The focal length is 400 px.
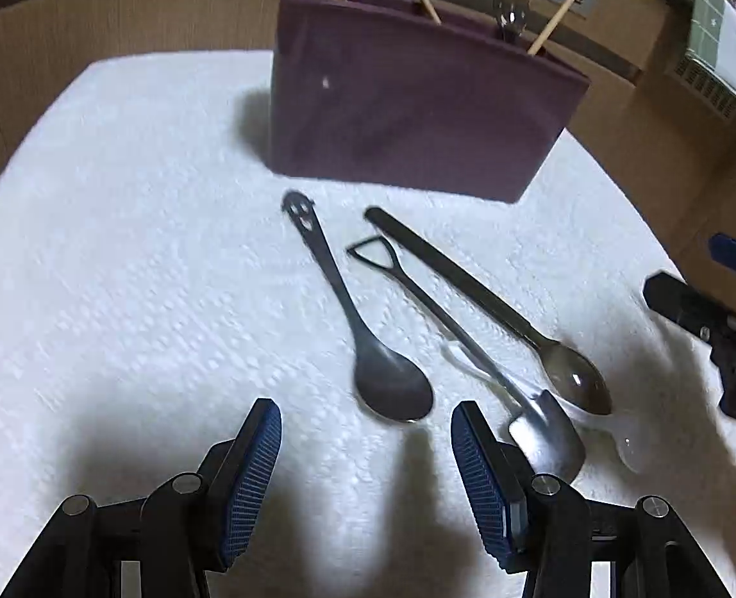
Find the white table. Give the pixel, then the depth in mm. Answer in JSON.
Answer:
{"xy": [119, 267], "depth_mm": 155}

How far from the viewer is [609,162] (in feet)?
1.816

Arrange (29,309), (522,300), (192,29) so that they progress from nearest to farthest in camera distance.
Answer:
(29,309)
(522,300)
(192,29)

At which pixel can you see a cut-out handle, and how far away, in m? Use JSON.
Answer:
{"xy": [363, 331], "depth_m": 0.166}

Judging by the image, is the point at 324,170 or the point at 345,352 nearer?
the point at 345,352

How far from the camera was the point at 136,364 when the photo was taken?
13.2cm

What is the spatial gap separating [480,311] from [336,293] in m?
0.072

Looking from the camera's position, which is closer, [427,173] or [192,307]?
[192,307]

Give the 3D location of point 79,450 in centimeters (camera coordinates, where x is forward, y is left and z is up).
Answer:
(10.5, 10.2, -5.4)

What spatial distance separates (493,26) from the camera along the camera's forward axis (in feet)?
0.718

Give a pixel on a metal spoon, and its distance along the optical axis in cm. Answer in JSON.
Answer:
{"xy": [511, 8], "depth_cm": 20.8}

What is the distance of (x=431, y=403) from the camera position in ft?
0.486

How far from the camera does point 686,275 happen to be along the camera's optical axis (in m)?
0.724

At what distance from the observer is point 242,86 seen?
0.937 ft

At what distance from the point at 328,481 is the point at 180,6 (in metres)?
0.434

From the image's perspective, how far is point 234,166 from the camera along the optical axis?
216 mm

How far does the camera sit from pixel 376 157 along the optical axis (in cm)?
21.7

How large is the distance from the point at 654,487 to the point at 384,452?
14.8 centimetres

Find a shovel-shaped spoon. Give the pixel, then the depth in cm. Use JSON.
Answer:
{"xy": [548, 438], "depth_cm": 15.1}

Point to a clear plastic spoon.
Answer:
[629, 440]

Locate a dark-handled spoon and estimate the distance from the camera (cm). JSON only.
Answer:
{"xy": [497, 312], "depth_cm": 18.9}

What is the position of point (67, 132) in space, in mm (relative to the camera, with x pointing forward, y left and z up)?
(206, 218, 122)

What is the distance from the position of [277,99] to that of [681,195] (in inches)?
34.85
